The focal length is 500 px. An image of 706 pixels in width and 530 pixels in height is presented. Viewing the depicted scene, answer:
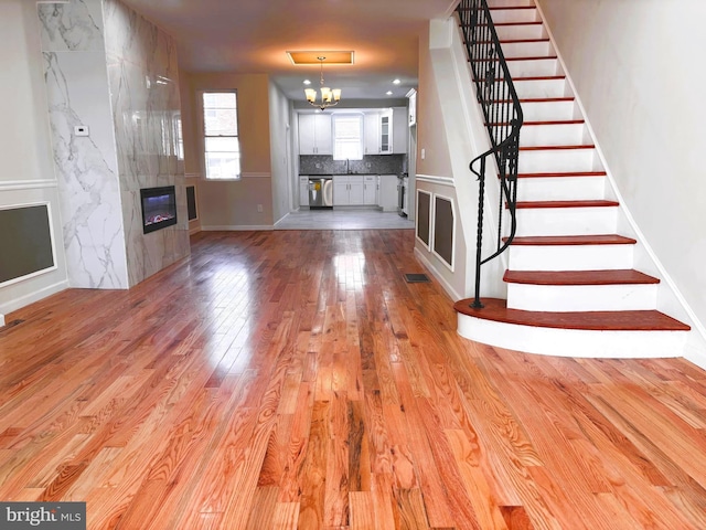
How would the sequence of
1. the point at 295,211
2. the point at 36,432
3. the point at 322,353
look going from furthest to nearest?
the point at 295,211, the point at 322,353, the point at 36,432

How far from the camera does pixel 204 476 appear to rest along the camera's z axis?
1762mm

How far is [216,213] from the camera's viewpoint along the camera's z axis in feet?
28.7

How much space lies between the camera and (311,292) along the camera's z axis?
439cm

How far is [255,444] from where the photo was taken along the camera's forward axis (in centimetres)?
197

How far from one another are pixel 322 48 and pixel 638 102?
4431mm

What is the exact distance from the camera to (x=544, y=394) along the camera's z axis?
238 centimetres

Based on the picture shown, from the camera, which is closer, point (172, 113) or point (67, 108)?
point (67, 108)

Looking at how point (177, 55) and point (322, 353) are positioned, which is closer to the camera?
point (322, 353)

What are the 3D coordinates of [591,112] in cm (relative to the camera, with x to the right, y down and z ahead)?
(189, -121, 394)

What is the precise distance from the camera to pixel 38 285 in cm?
414

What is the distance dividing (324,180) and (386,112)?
2.28 metres

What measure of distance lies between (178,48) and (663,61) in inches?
223

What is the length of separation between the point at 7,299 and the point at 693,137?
4.67m

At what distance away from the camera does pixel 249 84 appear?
27.3 ft

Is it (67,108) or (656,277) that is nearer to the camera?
(656,277)

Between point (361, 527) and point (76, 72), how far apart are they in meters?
4.35

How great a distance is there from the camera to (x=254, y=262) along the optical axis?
19.0 feet

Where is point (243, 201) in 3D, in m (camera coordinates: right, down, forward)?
(-1.92, -1.11, 8.70)

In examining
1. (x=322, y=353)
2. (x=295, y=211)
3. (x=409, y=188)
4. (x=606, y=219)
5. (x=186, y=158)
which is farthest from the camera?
(x=295, y=211)

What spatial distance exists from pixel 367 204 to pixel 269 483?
1157 cm

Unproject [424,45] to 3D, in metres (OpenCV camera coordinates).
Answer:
(0.80, -2.47, 5.62)

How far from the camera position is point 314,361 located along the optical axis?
282cm
